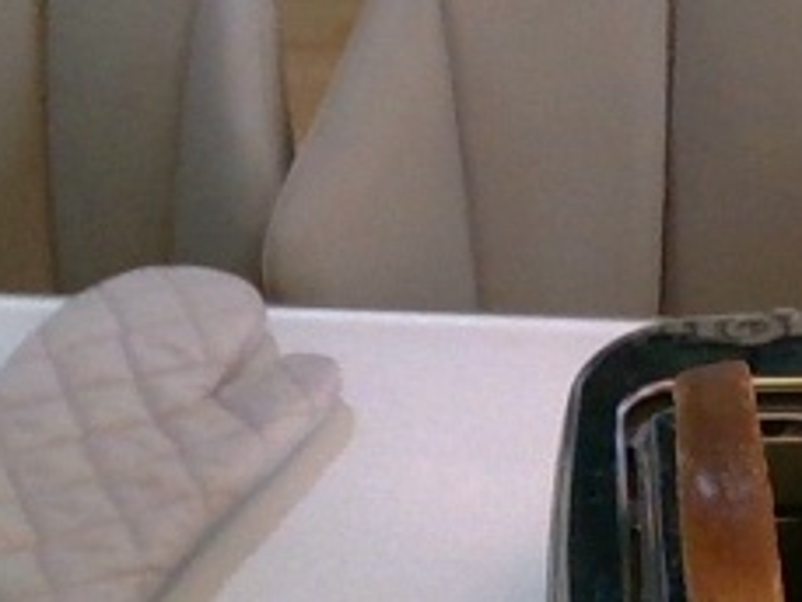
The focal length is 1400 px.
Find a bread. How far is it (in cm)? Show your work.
Location: (730, 547)
Endpoints: (681, 556), (774, 543)
Size in the image = √((774 - 681)² + (556 - 543)²) = 94 px
Actual size ≈ 2.0 cm
Depth = focal length × actual size / size in the image = 1400 × 2.0 / 94 = 29.8 cm
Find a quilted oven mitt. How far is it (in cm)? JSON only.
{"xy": [145, 407], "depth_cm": 66.4}
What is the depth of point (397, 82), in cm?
85.1
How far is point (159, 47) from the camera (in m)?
0.920
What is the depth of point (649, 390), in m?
0.393
